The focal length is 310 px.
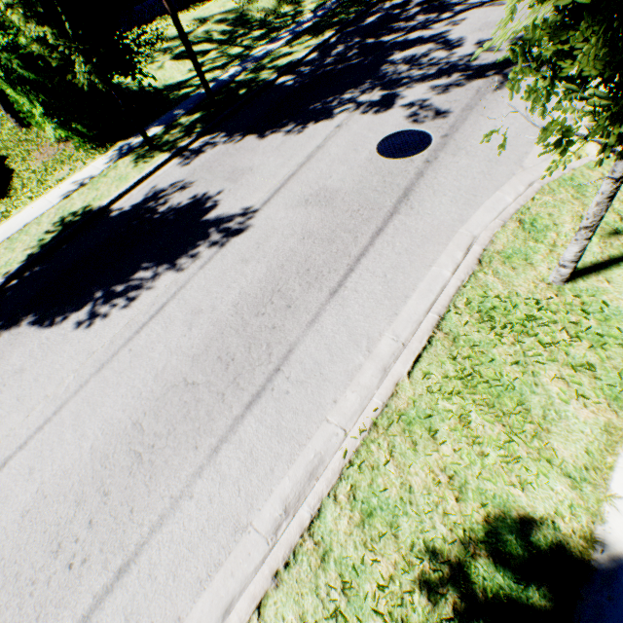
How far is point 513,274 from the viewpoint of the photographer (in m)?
4.08

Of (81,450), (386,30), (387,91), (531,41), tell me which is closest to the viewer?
(531,41)

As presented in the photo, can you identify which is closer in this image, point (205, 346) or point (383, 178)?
point (205, 346)

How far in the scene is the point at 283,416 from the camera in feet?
12.8

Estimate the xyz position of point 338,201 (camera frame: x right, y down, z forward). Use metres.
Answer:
(0.52, -2.15, 6.07)

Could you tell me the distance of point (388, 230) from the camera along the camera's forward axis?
5277 millimetres

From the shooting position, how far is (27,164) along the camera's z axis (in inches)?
461

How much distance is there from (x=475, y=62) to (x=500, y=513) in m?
9.80

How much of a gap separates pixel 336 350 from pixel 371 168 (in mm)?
4169

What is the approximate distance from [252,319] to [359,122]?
5861mm

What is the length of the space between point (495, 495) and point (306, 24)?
58.6 feet

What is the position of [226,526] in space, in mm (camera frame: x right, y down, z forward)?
(-919, 2316, 3361)

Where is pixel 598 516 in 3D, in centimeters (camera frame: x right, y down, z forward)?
(239, 171, 260)

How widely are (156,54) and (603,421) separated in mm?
21389

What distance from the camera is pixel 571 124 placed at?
5574 millimetres

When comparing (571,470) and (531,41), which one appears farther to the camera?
(571,470)

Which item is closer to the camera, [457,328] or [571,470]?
[571,470]

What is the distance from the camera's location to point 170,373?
185 inches

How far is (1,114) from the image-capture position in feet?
49.1

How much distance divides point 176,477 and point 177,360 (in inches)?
66.1

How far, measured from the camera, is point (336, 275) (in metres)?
4.99

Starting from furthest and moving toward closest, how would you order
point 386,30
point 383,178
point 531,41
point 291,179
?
point 386,30, point 291,179, point 383,178, point 531,41

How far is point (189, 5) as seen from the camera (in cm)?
2225
